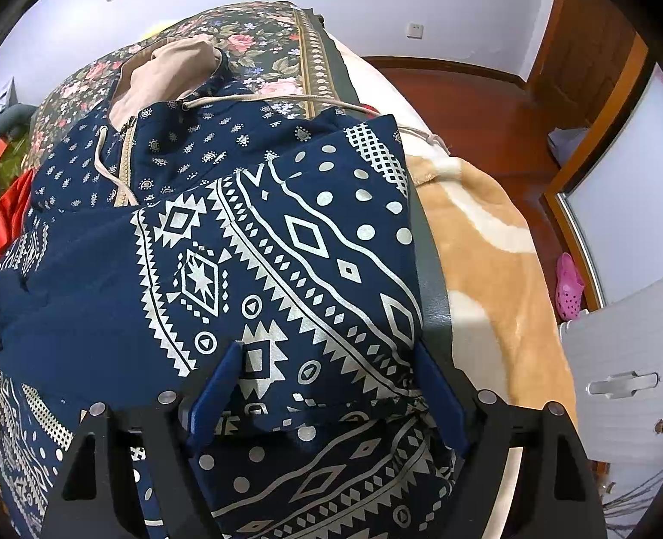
checking depth order, point <431, 138> or point <420, 270> nearer the camera? Answer: Point <420, 270>
checking depth order, point <450, 72> or point <452, 131> nearer the camera? Answer: Point <452, 131>
checking depth order, point <435, 275> or point <301, 75> nearer the camera? Answer: Point <435, 275>
What's the camera depth reading for point <170, 356>? Answer: 10.9 centimeters
Checking: how far is point <170, 356> from point <420, 270>? Answer: 12.9 centimeters
